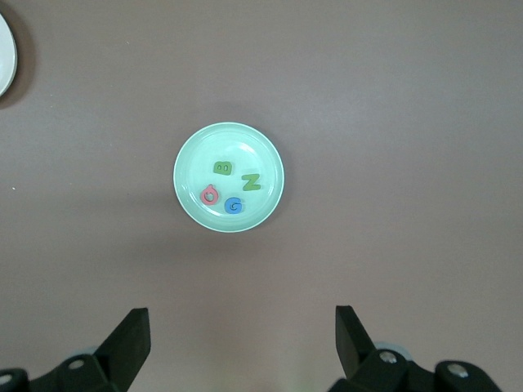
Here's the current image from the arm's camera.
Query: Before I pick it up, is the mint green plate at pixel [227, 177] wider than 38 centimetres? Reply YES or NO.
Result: NO
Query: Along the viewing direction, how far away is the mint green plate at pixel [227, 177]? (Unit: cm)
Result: Its depth is about 58.9 centimetres.
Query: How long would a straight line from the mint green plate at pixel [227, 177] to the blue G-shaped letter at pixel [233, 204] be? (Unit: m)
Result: About 0.051 metres.
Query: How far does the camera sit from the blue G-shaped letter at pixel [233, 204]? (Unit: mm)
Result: Roughly 592 millimetres.
